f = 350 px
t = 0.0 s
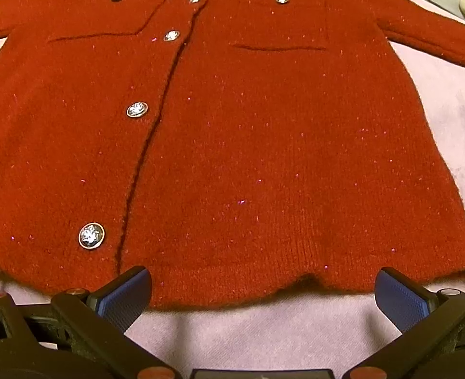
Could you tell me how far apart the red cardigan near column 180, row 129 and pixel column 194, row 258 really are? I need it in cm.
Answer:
10.9 cm.
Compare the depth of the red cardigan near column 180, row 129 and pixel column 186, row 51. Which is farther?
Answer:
Pixel column 186, row 51.
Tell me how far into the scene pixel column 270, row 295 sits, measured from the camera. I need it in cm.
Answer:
20.7 cm.
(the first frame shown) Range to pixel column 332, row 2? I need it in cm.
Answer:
40.2 cm.
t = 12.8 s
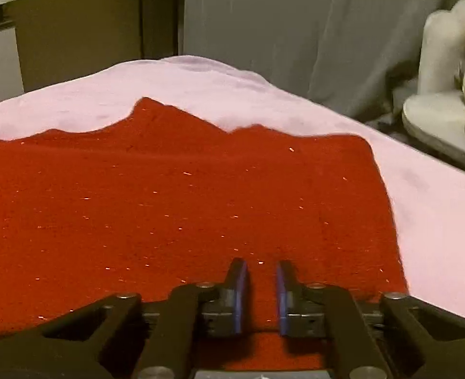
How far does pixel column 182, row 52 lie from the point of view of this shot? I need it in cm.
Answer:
159.3 cm.
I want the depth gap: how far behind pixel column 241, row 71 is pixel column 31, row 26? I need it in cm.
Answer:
83.1 cm.
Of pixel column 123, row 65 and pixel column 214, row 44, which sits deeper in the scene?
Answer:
Pixel column 214, row 44.
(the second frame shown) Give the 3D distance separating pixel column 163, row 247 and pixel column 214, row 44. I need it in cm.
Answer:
138.9 cm.
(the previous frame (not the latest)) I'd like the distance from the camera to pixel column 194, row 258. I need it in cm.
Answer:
21.0 cm.
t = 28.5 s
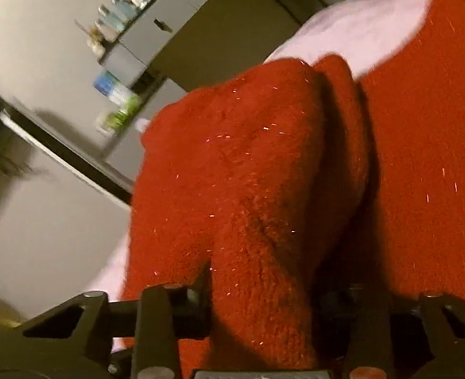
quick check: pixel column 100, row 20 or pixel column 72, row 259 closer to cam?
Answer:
Pixel column 100, row 20.
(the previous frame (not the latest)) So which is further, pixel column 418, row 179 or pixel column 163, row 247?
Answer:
Pixel column 418, row 179.
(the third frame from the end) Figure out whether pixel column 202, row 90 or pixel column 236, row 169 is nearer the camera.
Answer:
Pixel column 236, row 169.
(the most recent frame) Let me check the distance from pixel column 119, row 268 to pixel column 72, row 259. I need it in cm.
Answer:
158.1 cm.
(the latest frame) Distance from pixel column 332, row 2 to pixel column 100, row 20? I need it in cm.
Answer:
105.2 cm.
